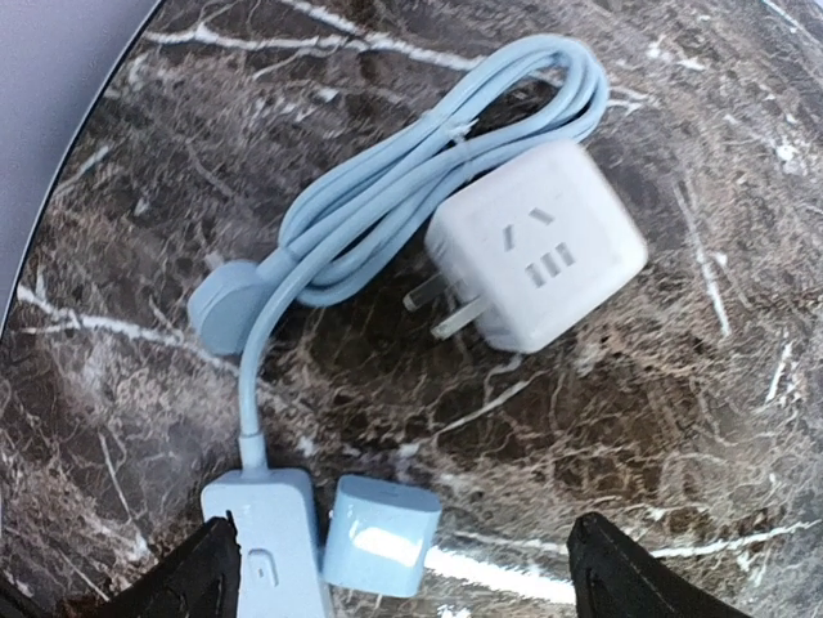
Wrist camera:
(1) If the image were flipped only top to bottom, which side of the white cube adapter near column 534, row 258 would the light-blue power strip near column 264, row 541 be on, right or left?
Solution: left
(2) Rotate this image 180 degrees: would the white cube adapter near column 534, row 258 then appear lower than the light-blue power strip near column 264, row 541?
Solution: yes
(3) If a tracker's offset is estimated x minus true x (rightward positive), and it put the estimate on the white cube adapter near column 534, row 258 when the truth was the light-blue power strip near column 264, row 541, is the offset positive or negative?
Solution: positive
